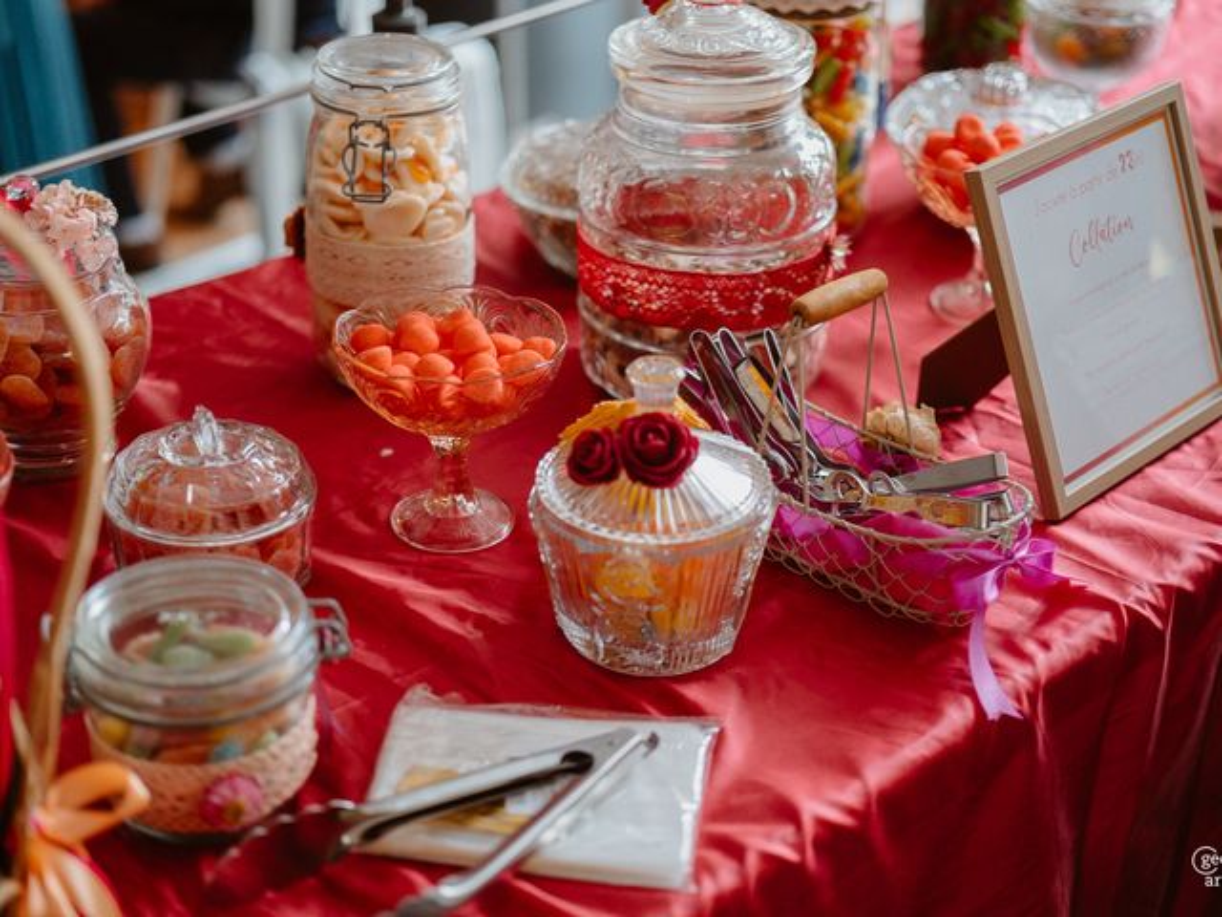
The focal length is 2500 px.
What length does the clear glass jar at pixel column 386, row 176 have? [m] 0.21
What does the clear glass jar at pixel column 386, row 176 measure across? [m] 0.10
